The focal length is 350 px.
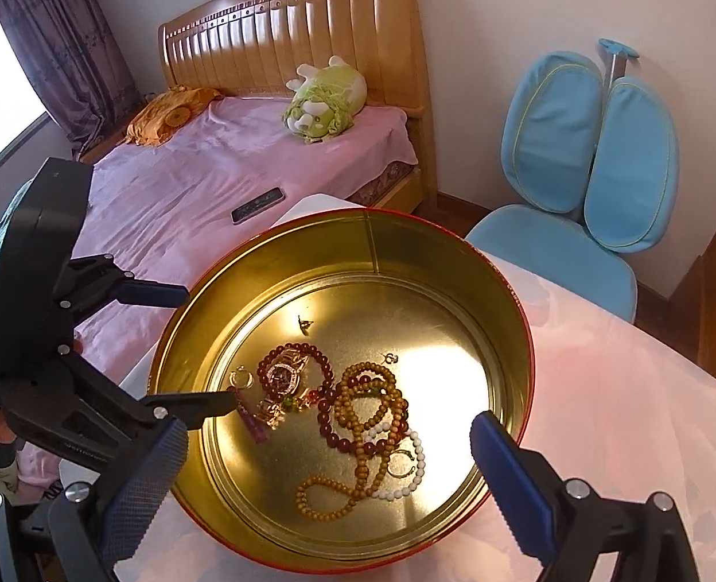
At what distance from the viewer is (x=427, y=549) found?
7.78 inches

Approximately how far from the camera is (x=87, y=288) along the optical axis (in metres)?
0.173

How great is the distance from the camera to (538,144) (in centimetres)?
67.6

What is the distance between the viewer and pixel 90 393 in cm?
12.2

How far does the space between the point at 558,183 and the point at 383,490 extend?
78.0cm

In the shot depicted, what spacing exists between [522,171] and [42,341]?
2.890 ft

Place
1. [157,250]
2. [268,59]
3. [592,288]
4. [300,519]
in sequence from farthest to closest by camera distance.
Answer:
[268,59]
[157,250]
[592,288]
[300,519]

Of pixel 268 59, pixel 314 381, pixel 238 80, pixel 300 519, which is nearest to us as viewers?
pixel 300 519

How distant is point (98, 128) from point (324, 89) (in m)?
2.540

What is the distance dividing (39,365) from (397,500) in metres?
0.238

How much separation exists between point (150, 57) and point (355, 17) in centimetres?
201.8

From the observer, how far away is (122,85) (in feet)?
7.196

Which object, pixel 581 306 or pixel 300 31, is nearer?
pixel 581 306

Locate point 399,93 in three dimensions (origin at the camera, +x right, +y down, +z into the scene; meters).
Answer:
(0.148, -0.661, 1.039)

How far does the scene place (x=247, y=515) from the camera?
22.3 centimetres

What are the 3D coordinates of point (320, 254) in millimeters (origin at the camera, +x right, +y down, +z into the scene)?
(-36, -35, 335)

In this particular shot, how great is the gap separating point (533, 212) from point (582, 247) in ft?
0.514

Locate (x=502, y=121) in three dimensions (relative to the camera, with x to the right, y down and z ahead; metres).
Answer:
(0.491, -0.572, 1.013)

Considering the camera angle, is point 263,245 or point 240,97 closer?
point 263,245

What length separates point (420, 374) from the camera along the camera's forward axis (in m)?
0.279

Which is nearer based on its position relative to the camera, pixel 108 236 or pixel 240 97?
pixel 108 236

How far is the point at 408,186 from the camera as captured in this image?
1.230 metres

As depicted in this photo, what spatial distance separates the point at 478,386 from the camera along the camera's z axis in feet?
0.867
